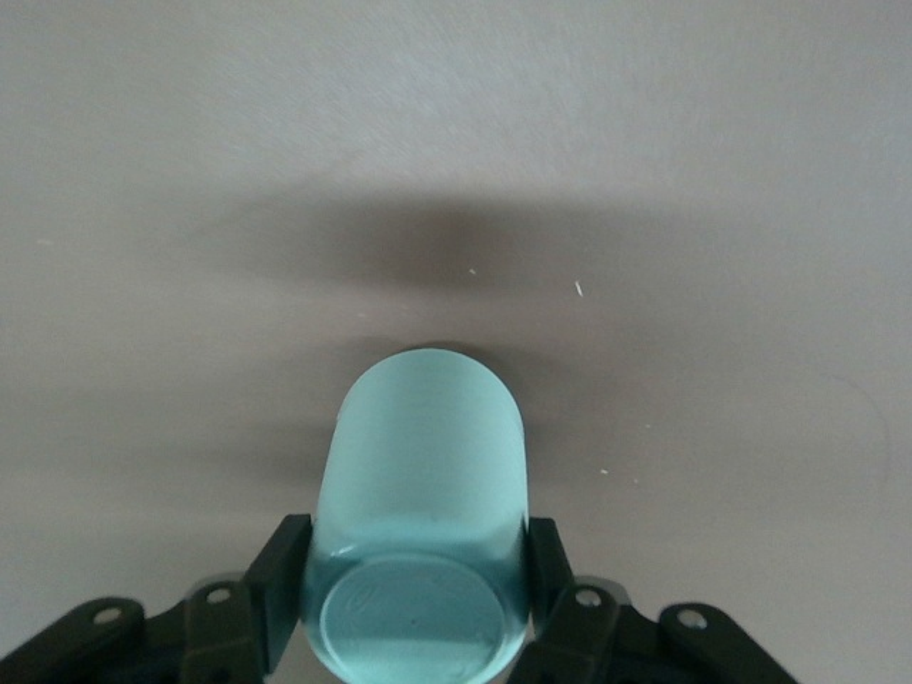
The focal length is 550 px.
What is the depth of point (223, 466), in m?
0.231
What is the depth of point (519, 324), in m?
0.211
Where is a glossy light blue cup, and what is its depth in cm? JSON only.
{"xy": [416, 580], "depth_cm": 12.5}
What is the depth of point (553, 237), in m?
0.201
